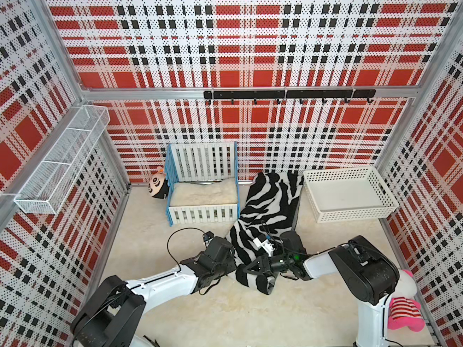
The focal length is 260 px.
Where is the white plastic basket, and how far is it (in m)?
(370, 199), 1.182 m
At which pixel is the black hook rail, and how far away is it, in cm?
(348, 94), 90.5 cm
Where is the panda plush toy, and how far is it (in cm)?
(158, 186), 111.3 cm
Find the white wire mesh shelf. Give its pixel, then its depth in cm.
(68, 163), 70.9 cm
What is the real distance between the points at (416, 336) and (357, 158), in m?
0.726
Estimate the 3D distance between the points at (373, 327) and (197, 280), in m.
0.421
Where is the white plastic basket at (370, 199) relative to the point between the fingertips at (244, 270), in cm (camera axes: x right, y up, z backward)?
58.2, 26.0, -27.4
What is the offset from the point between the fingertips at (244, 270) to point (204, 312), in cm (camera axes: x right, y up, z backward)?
-13.1, -12.8, 4.8
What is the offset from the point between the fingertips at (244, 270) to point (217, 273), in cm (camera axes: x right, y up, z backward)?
-7.9, 3.5, 17.7
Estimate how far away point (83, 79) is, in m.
0.889
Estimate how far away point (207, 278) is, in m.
0.653
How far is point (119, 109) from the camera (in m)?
0.986
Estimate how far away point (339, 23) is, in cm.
76.7
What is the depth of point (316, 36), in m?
0.797
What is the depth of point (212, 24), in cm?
77.0
